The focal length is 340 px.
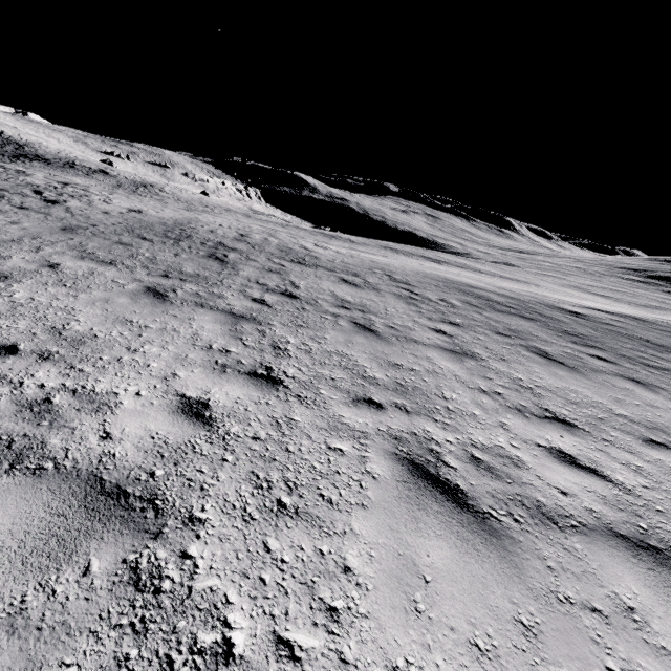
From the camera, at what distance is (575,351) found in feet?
27.2

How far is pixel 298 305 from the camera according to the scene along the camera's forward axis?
24.4 ft

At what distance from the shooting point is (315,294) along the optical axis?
338 inches

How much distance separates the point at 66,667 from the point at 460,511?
252 cm

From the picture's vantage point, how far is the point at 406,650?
1.71m

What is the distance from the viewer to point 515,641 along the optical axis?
6.11 ft

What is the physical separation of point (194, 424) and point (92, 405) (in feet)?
3.06

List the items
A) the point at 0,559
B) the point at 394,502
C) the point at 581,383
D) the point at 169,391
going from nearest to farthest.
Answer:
1. the point at 0,559
2. the point at 394,502
3. the point at 169,391
4. the point at 581,383

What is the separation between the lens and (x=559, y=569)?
7.79ft

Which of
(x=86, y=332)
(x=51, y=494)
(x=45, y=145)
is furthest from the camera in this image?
(x=45, y=145)

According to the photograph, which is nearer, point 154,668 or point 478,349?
point 154,668

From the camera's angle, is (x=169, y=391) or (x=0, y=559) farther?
(x=169, y=391)

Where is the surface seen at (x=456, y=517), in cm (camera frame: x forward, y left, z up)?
(265, -96, -144)

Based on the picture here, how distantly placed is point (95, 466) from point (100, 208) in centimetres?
1521

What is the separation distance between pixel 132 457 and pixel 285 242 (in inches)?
582

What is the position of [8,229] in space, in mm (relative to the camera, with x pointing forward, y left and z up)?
(8422, 8198, 2671)

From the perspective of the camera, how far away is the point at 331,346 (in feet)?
18.5

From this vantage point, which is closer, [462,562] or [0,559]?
[0,559]

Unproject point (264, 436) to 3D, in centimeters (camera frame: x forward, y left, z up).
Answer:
(313, 66, -94)

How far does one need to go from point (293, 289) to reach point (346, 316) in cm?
189

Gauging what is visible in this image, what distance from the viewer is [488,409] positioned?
15.2 ft

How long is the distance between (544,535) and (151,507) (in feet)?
9.62

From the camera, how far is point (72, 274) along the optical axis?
6.41 meters
